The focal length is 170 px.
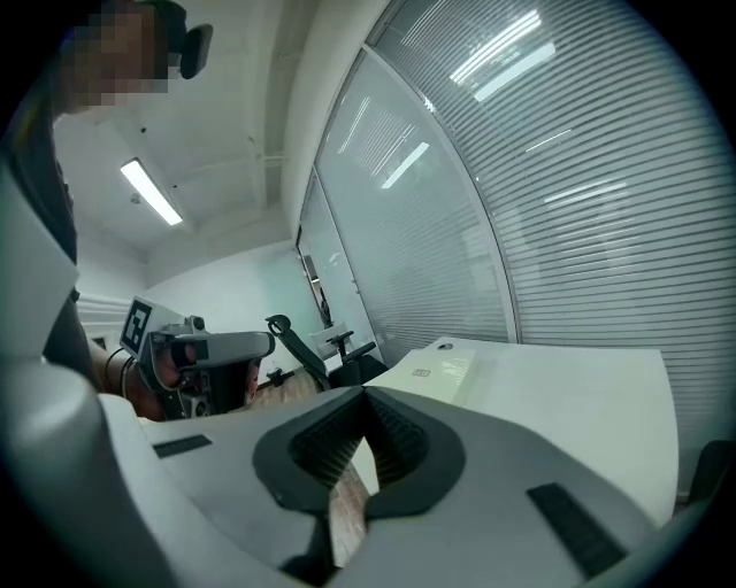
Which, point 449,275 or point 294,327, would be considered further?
point 294,327

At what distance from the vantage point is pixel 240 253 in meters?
2.566

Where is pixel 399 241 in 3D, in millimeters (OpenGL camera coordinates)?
(140, 269, -805)

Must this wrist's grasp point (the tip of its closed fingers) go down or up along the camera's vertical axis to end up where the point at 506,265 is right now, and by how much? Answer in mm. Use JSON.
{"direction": "up", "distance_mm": 149}

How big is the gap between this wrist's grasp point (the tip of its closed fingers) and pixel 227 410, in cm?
16.6

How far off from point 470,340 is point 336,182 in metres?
1.262

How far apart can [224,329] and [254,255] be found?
4.402ft

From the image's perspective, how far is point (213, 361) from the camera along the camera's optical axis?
4.82 inches

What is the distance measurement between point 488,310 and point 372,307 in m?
0.813

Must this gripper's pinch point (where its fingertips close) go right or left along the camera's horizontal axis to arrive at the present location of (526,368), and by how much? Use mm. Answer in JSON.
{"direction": "right", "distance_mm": 407}

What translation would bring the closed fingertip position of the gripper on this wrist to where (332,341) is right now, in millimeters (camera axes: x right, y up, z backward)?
(-331, -346, -1413)

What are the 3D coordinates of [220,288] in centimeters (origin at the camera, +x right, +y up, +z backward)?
(-251.1, 14.7, -236.9)

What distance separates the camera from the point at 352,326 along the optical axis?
1.708 metres

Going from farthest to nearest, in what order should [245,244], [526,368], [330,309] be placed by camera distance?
1. [245,244]
2. [330,309]
3. [526,368]

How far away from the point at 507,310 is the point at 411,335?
57.2 centimetres

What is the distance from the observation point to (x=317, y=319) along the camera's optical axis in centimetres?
292.8

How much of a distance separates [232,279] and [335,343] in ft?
7.605

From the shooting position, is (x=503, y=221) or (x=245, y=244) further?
(x=245, y=244)

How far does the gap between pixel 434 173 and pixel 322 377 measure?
4.047ft

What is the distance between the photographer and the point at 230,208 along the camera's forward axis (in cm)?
243.4

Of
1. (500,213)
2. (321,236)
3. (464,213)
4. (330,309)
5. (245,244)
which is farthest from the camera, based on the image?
(245,244)

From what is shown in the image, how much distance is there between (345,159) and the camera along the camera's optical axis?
2.967 ft

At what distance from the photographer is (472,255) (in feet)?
1.740

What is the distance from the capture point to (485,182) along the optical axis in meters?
0.399

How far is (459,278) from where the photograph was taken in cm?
60.4

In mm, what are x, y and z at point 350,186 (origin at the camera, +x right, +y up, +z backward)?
(-126, 693, -970)

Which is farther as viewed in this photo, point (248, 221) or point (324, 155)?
point (248, 221)
